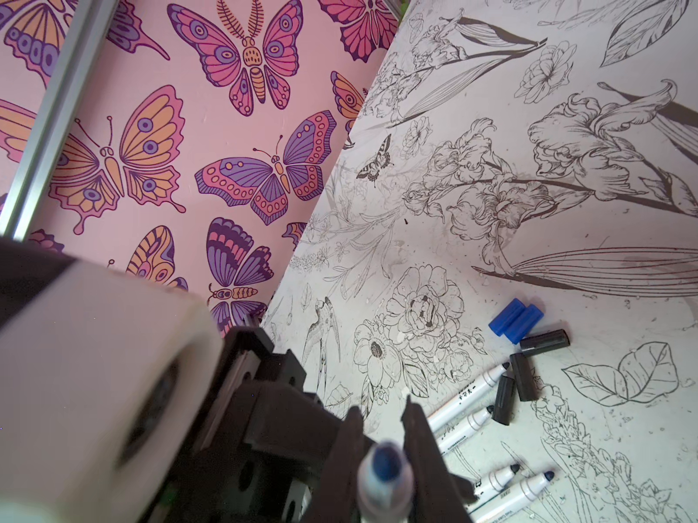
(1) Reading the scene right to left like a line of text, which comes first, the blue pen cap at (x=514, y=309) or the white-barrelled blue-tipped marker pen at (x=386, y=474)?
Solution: the blue pen cap
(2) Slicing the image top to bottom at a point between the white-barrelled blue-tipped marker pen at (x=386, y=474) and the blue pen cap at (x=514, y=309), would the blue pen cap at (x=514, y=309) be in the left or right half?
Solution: right
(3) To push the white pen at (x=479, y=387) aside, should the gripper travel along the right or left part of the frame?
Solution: right
